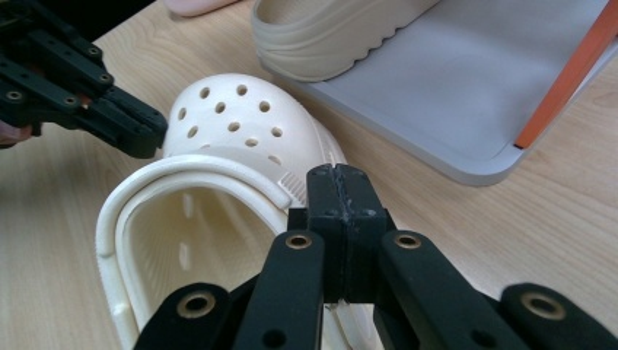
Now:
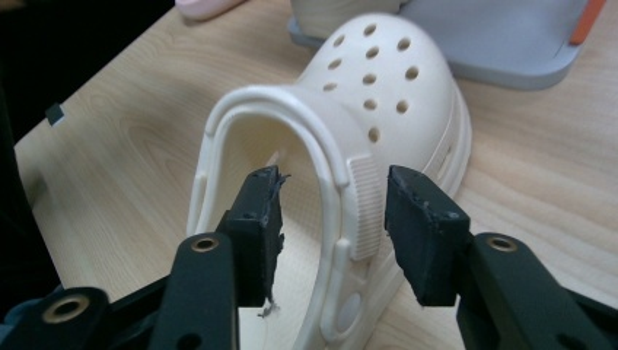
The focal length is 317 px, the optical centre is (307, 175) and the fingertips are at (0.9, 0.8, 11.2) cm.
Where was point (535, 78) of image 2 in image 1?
[471, 175]
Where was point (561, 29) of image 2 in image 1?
[513, 124]
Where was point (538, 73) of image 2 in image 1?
[474, 172]
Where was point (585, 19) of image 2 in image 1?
[534, 123]
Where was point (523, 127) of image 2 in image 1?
[446, 228]
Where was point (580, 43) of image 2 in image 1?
[525, 147]
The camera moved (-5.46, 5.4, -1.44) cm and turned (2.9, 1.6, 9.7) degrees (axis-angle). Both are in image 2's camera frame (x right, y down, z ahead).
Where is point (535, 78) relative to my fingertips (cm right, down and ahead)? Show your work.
Same point in image 1: (471, 175)
Lens distortion: small
Without the rotation = (471, 175) rotated by (-2.9, -1.6, -9.7) degrees = (459, 164)
Shift in y = 164 - 78 = 86 px
Pixels from centre = 164 - 175 = -11 px
Depth = (focal length * move down - pixels from centre * move ahead) / shift = (317 * 5.4 - (-11) * (-1.44)) / 86 = (1711.8 - 15.84) / 86 = 1695.96 / 86 = 19.7 cm
Right of the camera = (x - centre x) * depth / focal length = (535 - 307) * 19.7 / 317 = 14.2 cm
Down from the camera = (y - centre y) * depth / focal length = (78 - 175) * 19.7 / 317 = -6.0 cm
Offset = (right, down, depth) - fingertips = (14.2, -6.0, 19.7) - (0.9, 0.8, 11.2) = (13.3, -6.8, 8.5) cm
Would the fingertips close on that exact spot? no
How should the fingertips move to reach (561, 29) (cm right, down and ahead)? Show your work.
Same point in image 1: (513, 124)
Lens distortion: small
Without the rotation = (513, 124) rotated by (-2.9, -1.6, -9.7) degrees = (489, 109)
Shift in y = 109 - 29 = 80 px
Pixels from centre = 109 - 175 = -66 px
Depth = (focal length * move down - pixels from centre * move ahead) / shift = (317 * 5.4 - (-66) * (-1.44)) / 80 = (1711.8 - 95.04) / 80 = 1616.76 / 80 = 20.2 cm
Right of the camera ≈ 16.4 cm
Down from the camera ≈ -9.4 cm
Offset = (right, down, depth) - fingertips = (16.4, -9.4, 20.2) - (0.9, 0.8, 11.2) = (15.5, -10.2, 9.0) cm
Would the fingertips close on that exact spot? no
